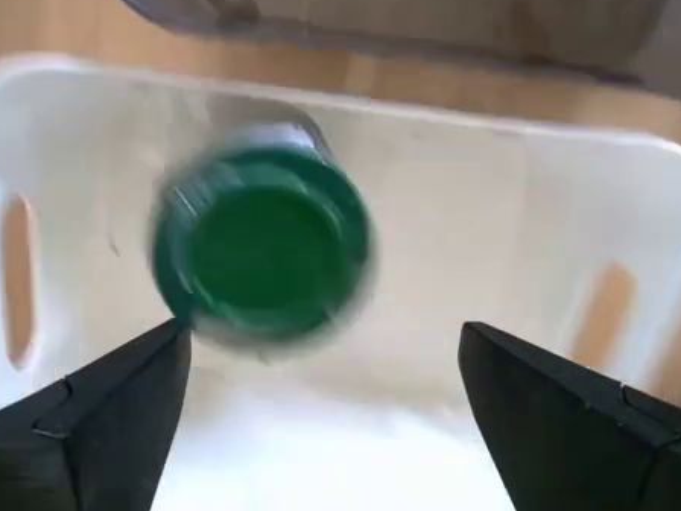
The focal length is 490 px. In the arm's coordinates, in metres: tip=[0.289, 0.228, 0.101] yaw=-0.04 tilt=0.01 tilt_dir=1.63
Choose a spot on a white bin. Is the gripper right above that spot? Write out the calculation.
White bin: pixel (329, 438)
Where the gripper would land: (303, 219)
Gap right in the image: about 0.014 m
Gap up in the image: about -0.117 m
Image right, in the arm's axes = (cos(yaw), sin(yaw)) = (cos(-0.04), sin(-0.04)) = (0.999, -0.040)
Image up, in the arm's axes = (-sin(yaw), cos(yaw)) = (0.040, 0.999)
Move = gap right * image right + gap up * image up = 0.014 * (0.999, -0.040) + (-0.117) * (0.040, 0.999) = (0.009, -0.117) m
New position = tip + move = (0.289, 0.228) + (0.009, -0.117) = (0.298, 0.111) m
Distance to move = sqrt(0.009^2 + (-0.117)^2) = 0.117 m
Lined up (within 0.02 m)? 0.117 >= 0.02, so no
